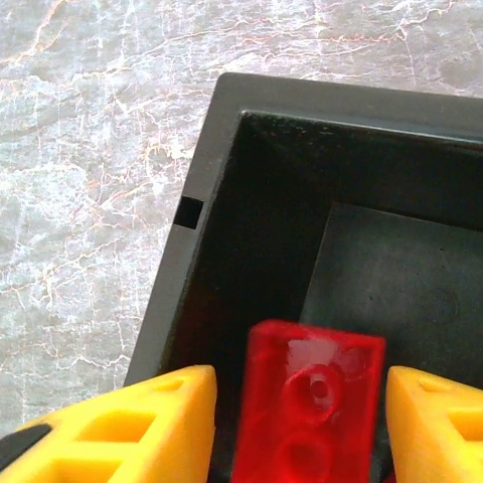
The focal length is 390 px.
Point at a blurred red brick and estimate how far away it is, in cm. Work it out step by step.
Pixel: (312, 404)
Opposite edges: (242, 400), (374, 417)
Size in pixels = √((374 - 242)² + (417 - 400)²) = 133 px
Actual size ≈ 3.4 cm
Depth = focal length · actual size / size in pixels = 390 · 3.4 / 133 = 10.0 cm
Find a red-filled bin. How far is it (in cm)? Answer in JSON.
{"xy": [278, 151], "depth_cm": 10.8}
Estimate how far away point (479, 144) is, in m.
0.07
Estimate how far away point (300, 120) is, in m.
0.09
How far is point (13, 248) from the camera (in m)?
0.23
